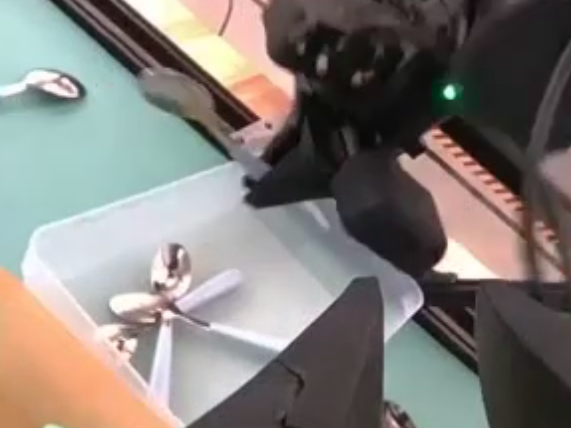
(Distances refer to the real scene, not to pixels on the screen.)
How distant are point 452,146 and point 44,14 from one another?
21.15 inches

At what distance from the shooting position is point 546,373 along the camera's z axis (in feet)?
0.23

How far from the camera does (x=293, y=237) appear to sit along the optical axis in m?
0.60

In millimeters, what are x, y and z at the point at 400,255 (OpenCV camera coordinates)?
(54, 19, 298)

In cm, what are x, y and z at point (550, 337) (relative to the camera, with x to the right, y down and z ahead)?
(3.3, 1.6, 7.8)

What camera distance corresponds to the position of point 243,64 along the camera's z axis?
0.78 metres

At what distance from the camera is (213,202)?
559 mm

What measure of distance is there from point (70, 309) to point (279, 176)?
0.13 metres

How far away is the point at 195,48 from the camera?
29.32 inches

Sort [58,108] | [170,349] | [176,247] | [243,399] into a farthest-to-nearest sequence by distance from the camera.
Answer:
1. [58,108]
2. [176,247]
3. [170,349]
4. [243,399]

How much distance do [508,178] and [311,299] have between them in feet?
1.48

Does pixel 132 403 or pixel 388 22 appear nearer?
pixel 388 22

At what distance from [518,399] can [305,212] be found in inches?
20.71

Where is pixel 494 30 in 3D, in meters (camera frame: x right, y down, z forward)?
(0.079, -0.070, 0.234)

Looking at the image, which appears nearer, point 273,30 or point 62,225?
point 273,30

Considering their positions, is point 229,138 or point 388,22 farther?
point 229,138

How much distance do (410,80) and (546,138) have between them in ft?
0.26

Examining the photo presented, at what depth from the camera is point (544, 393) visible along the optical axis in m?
0.07

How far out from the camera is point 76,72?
2.026 ft

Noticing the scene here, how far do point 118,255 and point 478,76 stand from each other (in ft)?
1.06

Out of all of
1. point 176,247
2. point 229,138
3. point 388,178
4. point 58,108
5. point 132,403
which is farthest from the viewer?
point 229,138

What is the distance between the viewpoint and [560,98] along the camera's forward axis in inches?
9.60

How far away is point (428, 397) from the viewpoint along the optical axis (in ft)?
1.81
